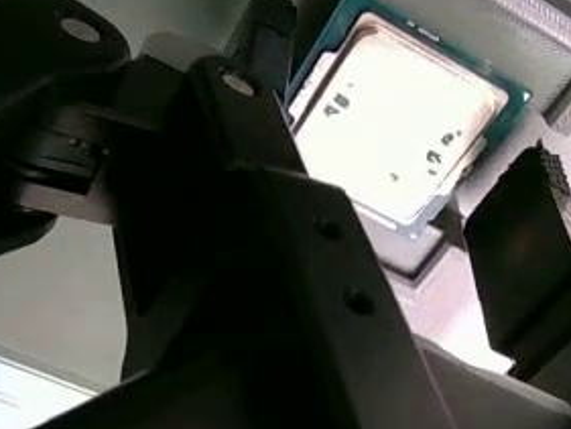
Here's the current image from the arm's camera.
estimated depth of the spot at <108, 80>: 10.9 cm
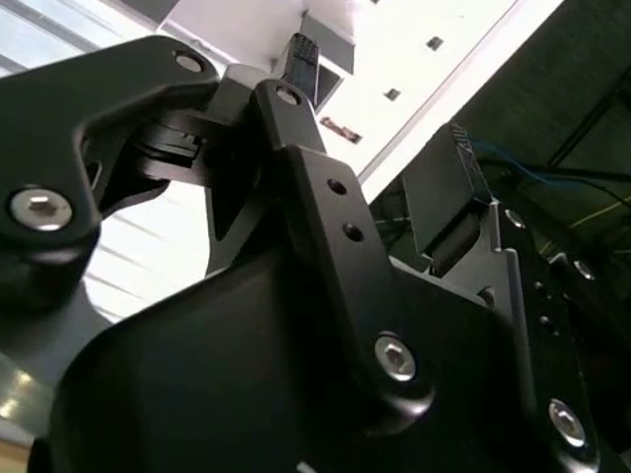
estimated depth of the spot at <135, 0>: 25.5 cm
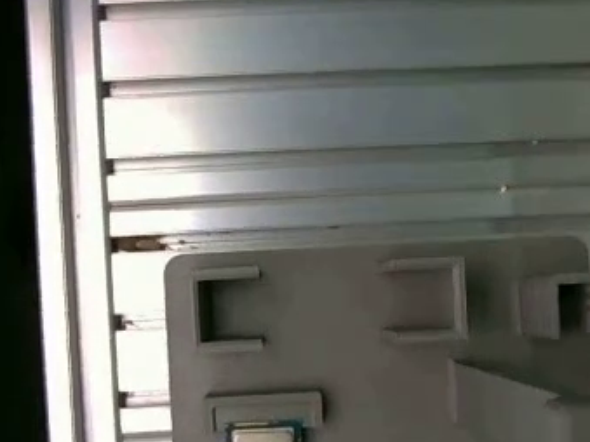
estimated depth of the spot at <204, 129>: 36.2 cm
